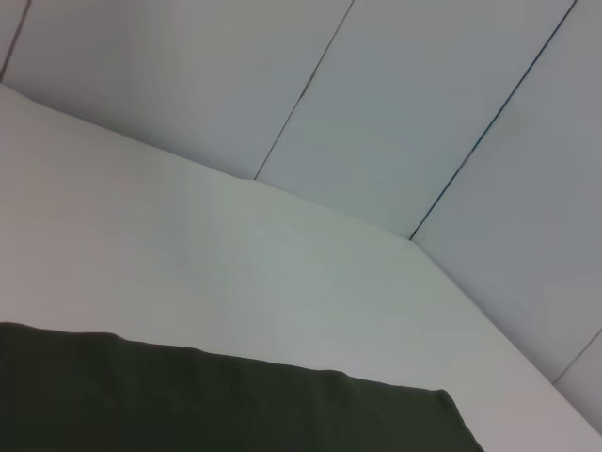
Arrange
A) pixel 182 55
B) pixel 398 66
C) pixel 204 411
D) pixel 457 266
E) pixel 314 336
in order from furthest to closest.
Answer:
pixel 457 266 → pixel 398 66 → pixel 182 55 → pixel 314 336 → pixel 204 411

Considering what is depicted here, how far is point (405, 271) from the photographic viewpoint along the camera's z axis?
3.217ft

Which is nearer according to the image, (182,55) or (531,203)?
(182,55)

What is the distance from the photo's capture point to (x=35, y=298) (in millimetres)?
429

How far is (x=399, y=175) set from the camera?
3.562ft

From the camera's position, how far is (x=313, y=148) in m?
0.973

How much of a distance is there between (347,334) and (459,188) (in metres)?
0.581

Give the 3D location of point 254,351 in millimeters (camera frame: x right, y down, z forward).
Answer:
(-37, 111, 522)

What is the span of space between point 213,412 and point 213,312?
0.136m

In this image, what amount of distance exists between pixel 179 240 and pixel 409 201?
61.5cm

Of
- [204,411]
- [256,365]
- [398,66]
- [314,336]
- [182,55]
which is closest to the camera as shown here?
[204,411]

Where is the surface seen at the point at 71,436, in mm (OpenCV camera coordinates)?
(-132, 122, 342)

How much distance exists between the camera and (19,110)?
70.6cm

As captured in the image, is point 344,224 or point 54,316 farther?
point 344,224

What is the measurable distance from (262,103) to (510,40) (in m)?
0.467

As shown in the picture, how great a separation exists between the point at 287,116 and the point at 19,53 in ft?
1.271

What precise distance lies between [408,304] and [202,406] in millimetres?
490

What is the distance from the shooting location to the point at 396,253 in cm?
103.6

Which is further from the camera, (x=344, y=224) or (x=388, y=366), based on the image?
(x=344, y=224)

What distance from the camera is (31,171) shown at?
59.4 centimetres

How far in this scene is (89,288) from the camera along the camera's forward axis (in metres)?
0.476

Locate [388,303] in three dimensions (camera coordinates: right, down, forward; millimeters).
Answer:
(131, 104, 807)

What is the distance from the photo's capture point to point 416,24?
0.925 m
